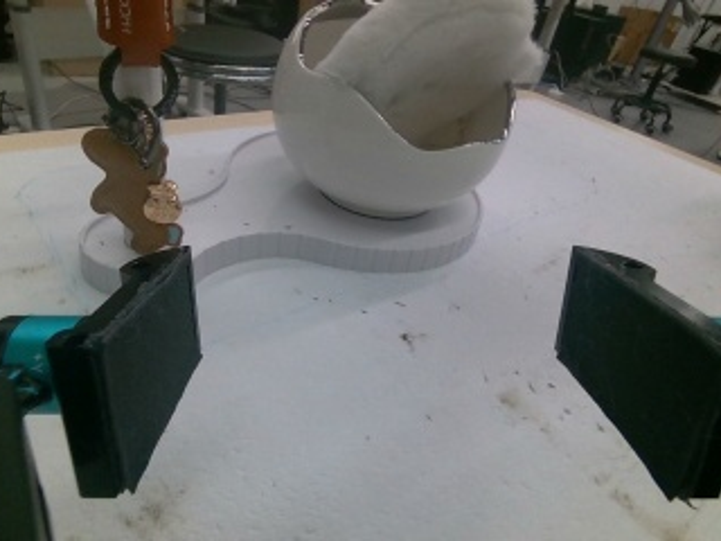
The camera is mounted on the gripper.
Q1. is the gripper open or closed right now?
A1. wide open

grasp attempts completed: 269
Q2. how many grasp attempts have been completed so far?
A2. 269 grasp attempts have been completed so far.

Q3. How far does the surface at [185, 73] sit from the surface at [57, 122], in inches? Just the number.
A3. 41.4

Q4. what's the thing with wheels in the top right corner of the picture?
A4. a rolling office chair

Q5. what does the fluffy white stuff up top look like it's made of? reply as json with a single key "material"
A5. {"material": "soft fluffy fiber, like cotton or faux fur"}

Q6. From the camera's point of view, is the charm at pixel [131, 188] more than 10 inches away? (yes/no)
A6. no

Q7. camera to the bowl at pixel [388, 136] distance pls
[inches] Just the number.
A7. 9.0

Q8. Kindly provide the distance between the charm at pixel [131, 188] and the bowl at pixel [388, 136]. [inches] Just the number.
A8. 4.6

